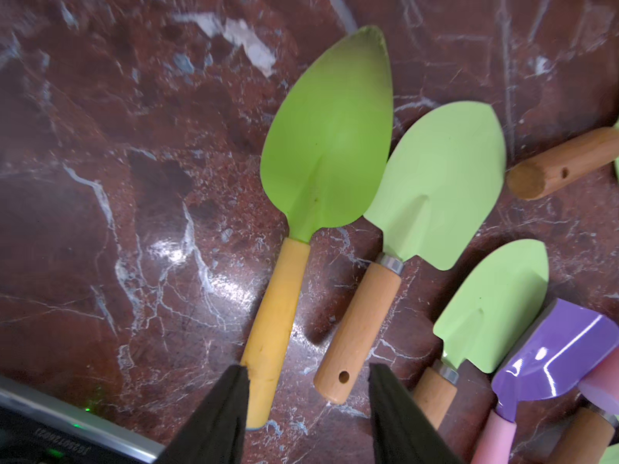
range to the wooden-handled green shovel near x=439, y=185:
6.7 inches
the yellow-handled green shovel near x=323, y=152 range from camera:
5.9 inches
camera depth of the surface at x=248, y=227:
6.3 inches
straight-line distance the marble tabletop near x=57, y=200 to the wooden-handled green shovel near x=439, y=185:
8.9 inches
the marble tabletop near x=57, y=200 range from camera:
5.6 inches
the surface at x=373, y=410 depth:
3.5 inches
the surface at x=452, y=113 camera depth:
6.2 inches
